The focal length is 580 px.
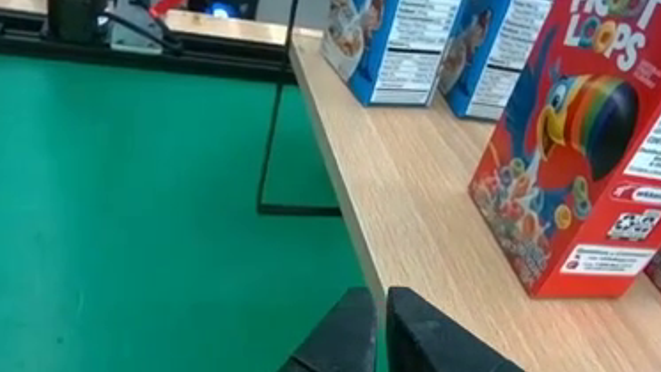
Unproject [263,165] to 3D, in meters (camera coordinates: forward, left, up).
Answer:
(0.475, 0.055, 0.016)

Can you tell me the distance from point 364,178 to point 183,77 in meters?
0.404

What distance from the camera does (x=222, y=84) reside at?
0.622 m

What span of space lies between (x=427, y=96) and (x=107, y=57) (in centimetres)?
40.5

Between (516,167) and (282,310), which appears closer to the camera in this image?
(516,167)

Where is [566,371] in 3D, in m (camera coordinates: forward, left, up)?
(0.192, -0.081, -0.063)

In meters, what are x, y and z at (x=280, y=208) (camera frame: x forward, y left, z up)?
(0.464, 0.040, -0.018)

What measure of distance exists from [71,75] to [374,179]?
1.385 feet

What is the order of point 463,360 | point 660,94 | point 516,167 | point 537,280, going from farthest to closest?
point 516,167 > point 537,280 > point 660,94 > point 463,360

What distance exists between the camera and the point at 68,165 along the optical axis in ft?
1.484

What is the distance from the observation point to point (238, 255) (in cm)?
41.3

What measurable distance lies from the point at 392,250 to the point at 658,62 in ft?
0.361

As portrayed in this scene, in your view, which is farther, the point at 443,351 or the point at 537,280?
the point at 537,280

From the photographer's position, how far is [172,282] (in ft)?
1.242

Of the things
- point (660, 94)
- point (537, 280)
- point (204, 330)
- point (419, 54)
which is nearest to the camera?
point (660, 94)

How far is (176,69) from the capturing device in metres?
0.614

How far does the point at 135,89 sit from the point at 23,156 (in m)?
0.148

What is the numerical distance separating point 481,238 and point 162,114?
0.383 meters

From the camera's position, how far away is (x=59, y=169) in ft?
1.470

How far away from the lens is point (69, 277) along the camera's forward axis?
363 millimetres

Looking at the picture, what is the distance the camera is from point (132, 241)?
0.401 metres

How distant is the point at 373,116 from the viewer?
0.314m
